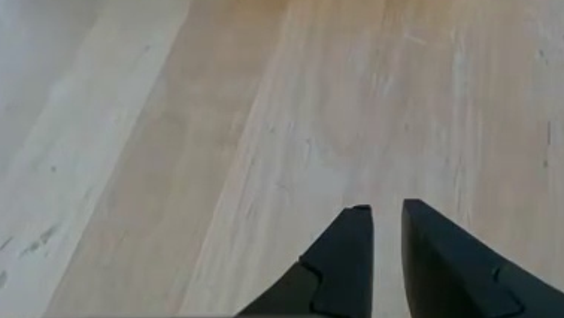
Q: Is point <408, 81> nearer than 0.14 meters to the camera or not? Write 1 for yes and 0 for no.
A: 0
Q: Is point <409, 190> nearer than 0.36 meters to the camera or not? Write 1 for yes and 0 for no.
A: 1
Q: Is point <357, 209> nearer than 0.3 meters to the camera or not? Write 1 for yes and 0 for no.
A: 1
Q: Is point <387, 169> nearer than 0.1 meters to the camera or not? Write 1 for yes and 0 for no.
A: 0
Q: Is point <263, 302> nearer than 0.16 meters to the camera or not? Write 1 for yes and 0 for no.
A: 1
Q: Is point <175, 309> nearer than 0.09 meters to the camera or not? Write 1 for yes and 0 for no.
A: 0
